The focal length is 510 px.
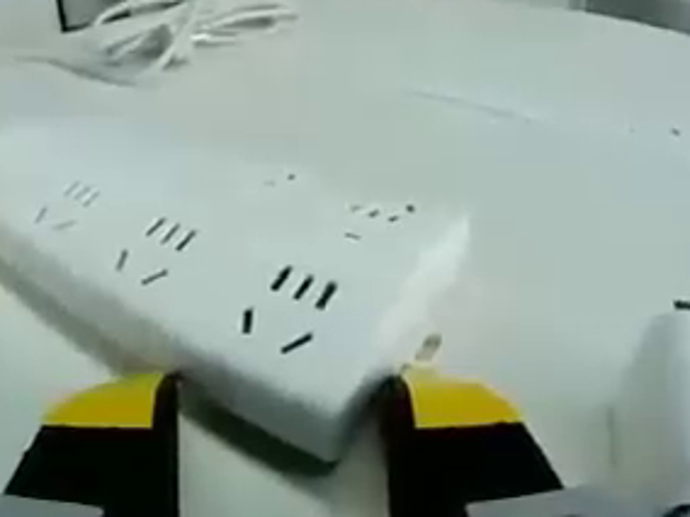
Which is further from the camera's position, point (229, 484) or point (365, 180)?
point (365, 180)

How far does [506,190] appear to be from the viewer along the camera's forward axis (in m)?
0.237

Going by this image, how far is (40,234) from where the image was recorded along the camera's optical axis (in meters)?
0.156

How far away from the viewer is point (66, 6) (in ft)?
11.252

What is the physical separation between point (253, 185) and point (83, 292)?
0.068 meters

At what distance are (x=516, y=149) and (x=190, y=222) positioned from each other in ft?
0.630

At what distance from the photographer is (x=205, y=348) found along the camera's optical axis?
12.3 cm

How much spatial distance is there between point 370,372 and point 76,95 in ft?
1.141

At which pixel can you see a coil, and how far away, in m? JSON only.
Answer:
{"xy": [202, 10], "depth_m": 0.428}

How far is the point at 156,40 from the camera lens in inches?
15.67

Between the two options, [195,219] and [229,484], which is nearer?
[229,484]

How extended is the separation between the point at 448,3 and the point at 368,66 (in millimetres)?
413

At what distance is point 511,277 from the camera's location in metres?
0.185

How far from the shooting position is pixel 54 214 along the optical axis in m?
0.164

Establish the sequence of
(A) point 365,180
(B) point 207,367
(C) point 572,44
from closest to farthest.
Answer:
(B) point 207,367, (A) point 365,180, (C) point 572,44

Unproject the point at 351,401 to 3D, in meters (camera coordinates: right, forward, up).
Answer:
(0.002, 0.117, -0.034)

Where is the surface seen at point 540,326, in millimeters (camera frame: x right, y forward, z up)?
(66, 165, -25)

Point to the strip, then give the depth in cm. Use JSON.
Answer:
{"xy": [215, 258], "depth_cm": 14.5}

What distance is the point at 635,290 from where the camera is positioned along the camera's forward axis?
0.580ft
